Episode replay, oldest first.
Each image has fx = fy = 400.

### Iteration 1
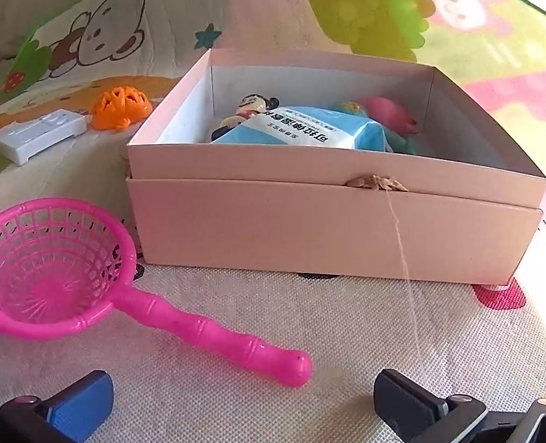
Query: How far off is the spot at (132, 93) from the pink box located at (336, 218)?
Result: 26.2 centimeters
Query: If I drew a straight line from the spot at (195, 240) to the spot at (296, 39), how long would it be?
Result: 38.3 centimeters
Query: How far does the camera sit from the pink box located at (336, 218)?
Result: 17.8 centimeters
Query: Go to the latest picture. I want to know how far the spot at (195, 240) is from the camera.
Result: 18.9 centimeters
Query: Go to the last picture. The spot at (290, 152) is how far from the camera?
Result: 16.3 centimeters

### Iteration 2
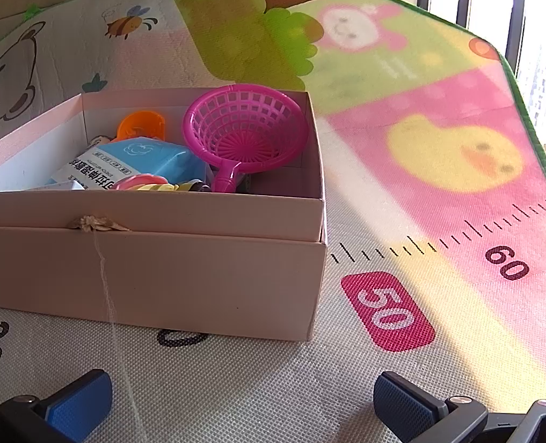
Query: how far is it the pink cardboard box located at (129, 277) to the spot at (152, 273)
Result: 1.1 centimeters
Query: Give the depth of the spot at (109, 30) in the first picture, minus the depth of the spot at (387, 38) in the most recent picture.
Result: 19.0 centimeters
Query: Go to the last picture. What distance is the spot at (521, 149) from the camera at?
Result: 31.7 centimeters
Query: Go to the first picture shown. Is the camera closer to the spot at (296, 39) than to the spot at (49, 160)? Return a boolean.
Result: false
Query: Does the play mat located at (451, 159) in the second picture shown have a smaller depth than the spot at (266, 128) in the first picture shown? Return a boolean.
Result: false
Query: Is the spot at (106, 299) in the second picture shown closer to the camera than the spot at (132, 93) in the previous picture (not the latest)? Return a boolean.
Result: true
